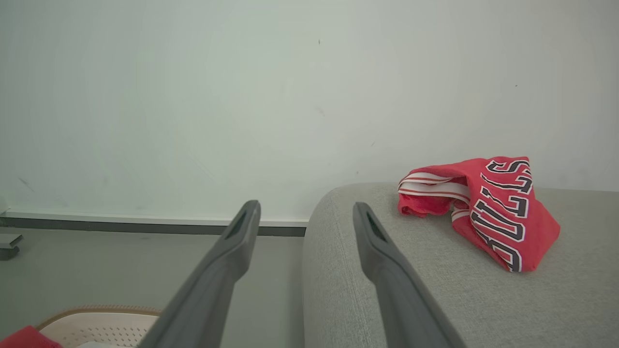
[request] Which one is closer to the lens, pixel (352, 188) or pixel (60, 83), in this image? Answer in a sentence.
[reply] Pixel (352, 188) is closer.
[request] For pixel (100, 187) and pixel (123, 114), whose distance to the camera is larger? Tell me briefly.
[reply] Pixel (100, 187), I'd say.
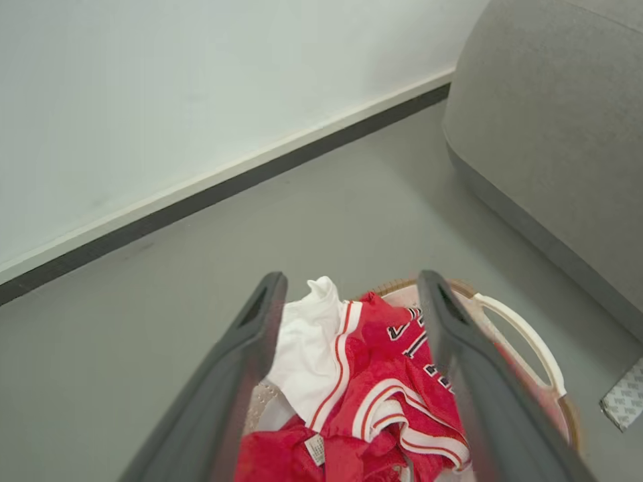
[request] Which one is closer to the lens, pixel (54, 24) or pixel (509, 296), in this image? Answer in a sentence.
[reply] Pixel (54, 24) is closer.
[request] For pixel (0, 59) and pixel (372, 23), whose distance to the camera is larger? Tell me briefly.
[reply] Pixel (372, 23), I'd say.
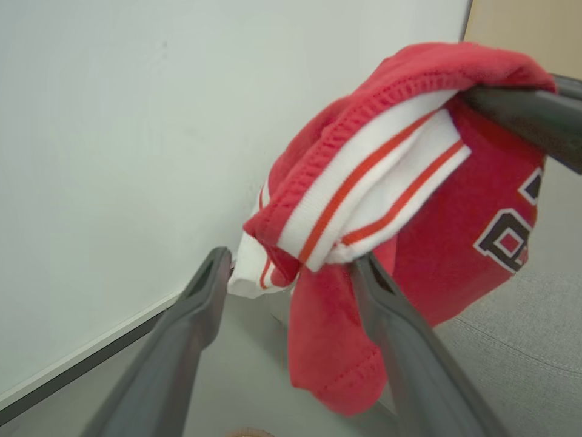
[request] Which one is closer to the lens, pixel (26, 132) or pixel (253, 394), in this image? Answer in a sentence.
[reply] Pixel (26, 132) is closer.
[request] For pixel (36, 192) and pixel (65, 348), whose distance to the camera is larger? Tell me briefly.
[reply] Pixel (65, 348), I'd say.
